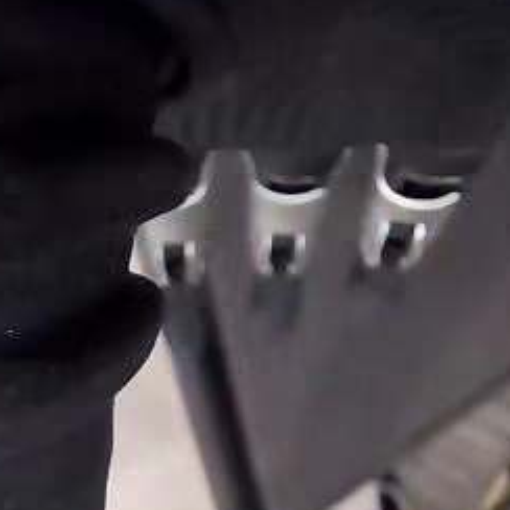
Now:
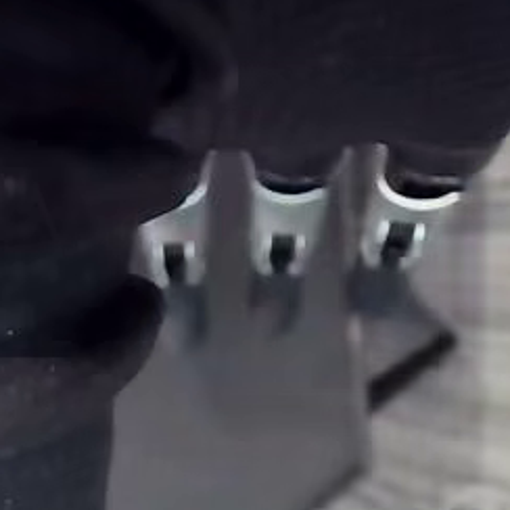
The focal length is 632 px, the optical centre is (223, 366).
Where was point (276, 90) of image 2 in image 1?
on the gripper
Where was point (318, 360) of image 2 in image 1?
[500, 230]
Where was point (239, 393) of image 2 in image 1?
[416, 260]
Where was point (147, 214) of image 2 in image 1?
on the gripper
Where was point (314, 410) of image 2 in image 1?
[492, 286]
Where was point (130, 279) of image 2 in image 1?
on the gripper
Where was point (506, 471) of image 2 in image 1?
out of view
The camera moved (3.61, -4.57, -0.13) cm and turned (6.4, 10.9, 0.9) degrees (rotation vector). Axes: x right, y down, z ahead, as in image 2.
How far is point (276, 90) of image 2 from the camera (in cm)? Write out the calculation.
Same point in image 1: it moves with the camera, so can't triangulate
Depth: about 7.0 cm
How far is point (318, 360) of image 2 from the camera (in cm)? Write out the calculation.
Same point in image 1: (500, 230)
Lens distortion: small
With the camera's turn undone = (500, 230) rotated by (-6.4, -10.9, -0.9) degrees = (361, 305)
Parallax in y = 305 - 360 = -55 px
Pixels from centre = 305 - 366 = -61 px
Depth = (focal length * move down - pixels from centre * move ahead) / parallax = (632 * (-4.57) - (-61) * (-0.13)) / (-55) = (-2888.24 - 7.93) / (-55) = -2896.17 / (-55) = 52.7 cm
